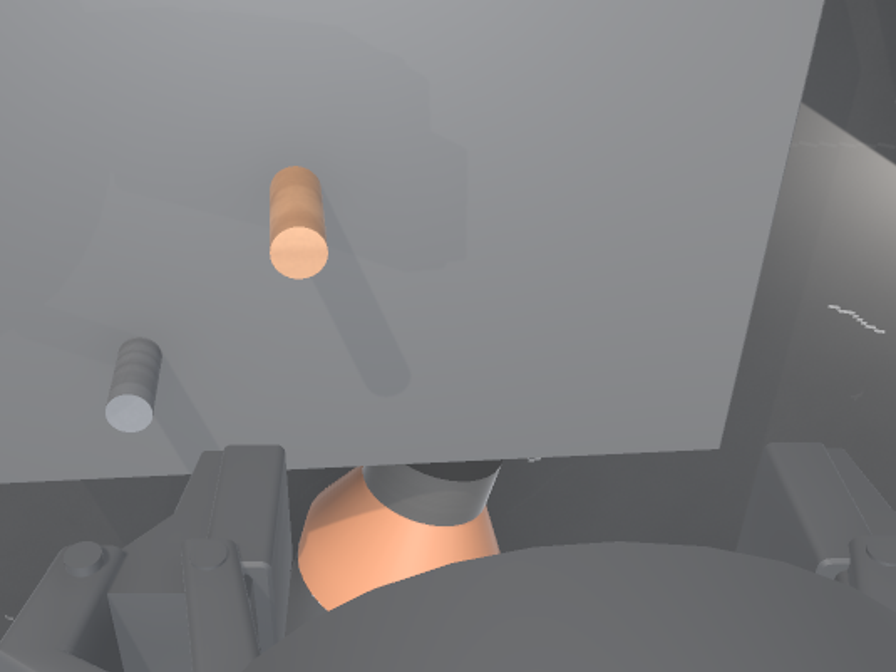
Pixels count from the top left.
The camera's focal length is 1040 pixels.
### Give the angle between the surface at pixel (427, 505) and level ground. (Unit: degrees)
around 10 deg

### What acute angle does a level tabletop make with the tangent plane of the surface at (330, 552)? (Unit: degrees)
around 65 deg

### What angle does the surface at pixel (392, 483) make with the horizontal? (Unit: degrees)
around 46 deg

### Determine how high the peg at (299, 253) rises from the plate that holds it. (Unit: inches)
around 0.9 inches

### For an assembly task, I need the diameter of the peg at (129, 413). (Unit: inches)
around 0.3 inches

